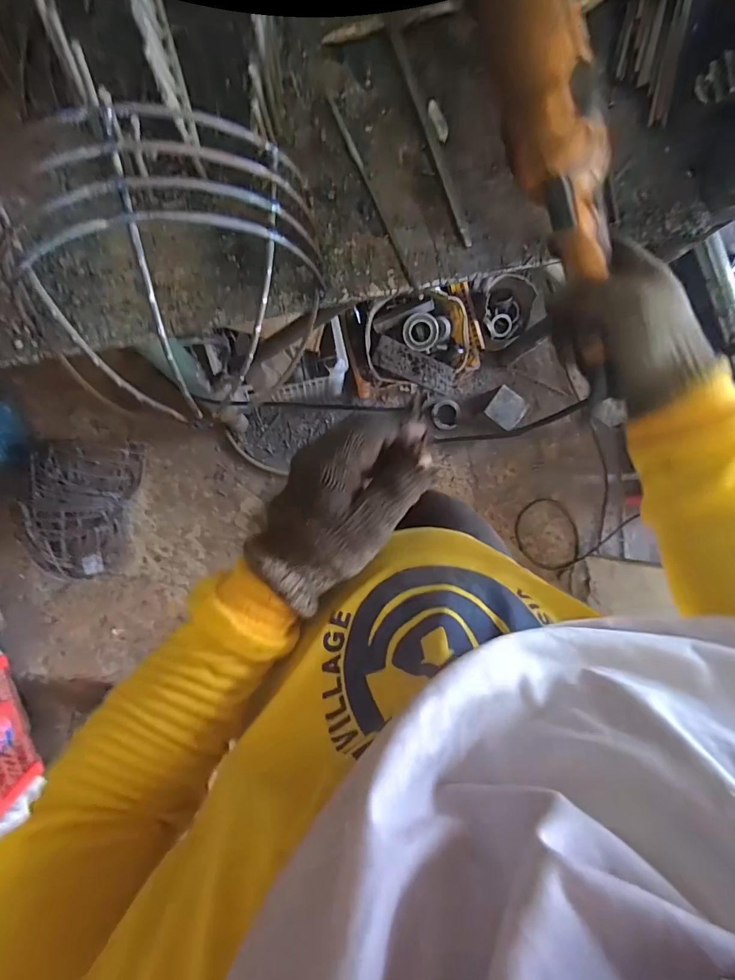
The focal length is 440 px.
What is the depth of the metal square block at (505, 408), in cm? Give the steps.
Edges: (491, 398), (521, 421)
True size ≈ 10.6 cm
Size in the image = √((521 - 491)² + (421 - 398)²) = 38 px
Depth = focal length × true size / size in the image = 440 × 10.6 / 38 = 122.7 cm
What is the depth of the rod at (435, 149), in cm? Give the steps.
Edges: (390, 24), (469, 248)
True size ≈ 21.8 cm
Size in the image = √((469 - 390)² + (248 - 24)²) = 238 px
Depth = focal length × true size / size in the image = 440 × 21.8 / 238 = 40.3 cm
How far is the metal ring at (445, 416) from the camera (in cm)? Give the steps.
Edges: (445, 398), (445, 431)
True size ≈ 9.6 cm
Size in the image = 431 - 398 = 33 px
Depth = focal length × true size / size in the image = 440 × 9.6 / 33 = 128.0 cm
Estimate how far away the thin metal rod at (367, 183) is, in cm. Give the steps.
Edges: (327, 94), (415, 289)
True size ≈ 19.6 cm
Size in the image = √((415 - 327)² + (289 - 94)²) = 214 px
Depth = focal length × true size / size in the image = 440 × 19.6 / 214 = 40.3 cm
